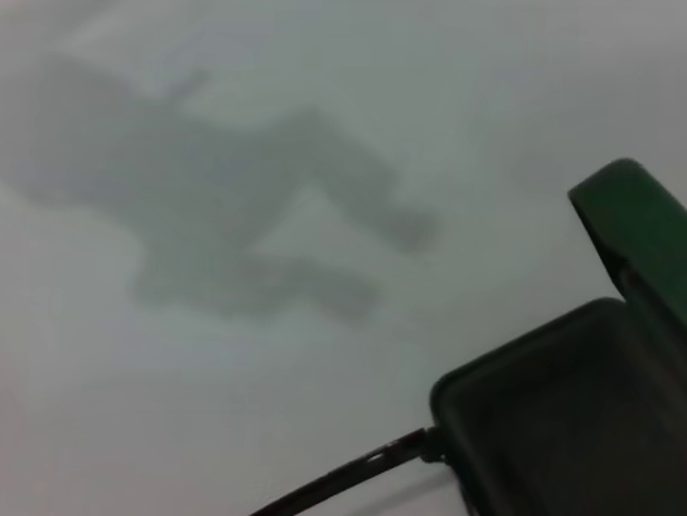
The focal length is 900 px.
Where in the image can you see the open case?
(627, 447)

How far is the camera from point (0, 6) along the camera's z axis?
47.2 cm

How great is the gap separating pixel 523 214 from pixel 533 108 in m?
0.05

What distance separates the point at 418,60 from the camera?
0.41 metres

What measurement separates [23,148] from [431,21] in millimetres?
202

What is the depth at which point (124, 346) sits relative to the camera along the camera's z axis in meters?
0.38

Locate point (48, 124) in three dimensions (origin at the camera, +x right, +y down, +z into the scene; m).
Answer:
(-0.142, -0.064, 0.435)

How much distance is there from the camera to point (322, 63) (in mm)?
421

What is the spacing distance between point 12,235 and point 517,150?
229 millimetres

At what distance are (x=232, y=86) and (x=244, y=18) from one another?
0.04 meters

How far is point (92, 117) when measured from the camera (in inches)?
17.02

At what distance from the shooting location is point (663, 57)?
392 millimetres

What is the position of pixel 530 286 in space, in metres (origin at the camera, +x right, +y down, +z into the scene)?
(0.075, 0.011, 0.363)

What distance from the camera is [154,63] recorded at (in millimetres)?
439

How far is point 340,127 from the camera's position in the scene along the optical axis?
15.98 inches
